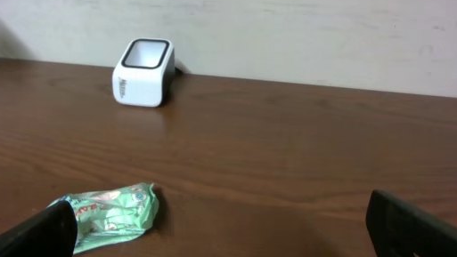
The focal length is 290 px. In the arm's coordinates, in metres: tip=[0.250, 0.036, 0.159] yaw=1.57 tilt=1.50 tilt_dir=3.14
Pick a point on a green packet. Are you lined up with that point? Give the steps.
Green packet: at (115, 212)
Spot straight below the gripper: below the image
Gap right in the image ≈ -0.087 m
Gap up in the image ≈ 0.117 m
Image right, in the arm's axes = (cos(yaw), sin(yaw)) = (cos(1.57), sin(1.57)) = (0.001, 1.000)
Image up, in the arm's axes = (-sin(yaw), cos(yaw)) = (-1.000, 0.001)
Move = gap right * image right + gap up * image up = -0.087 * (0.001, 1.000) + 0.117 * (-1.000, 0.001) = (-0.117, -0.087) m
Goal = tip + move = (0.250, 0.036) + (-0.117, -0.087) = (0.133, -0.051) m
Length of the move = sqrt((-0.117)^2 + (-0.087)^2) = 0.146 m
Lined up (within 0.02 m)? 0.146 >= 0.02, so no
